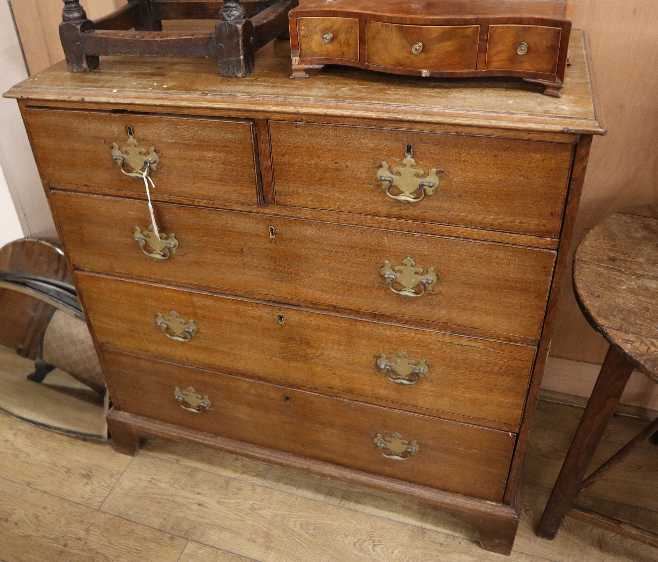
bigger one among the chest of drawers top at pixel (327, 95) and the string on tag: the chest of drawers top
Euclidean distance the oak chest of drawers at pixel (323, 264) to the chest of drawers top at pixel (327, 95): 1.0 feet
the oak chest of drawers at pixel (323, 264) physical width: 3.2 feet
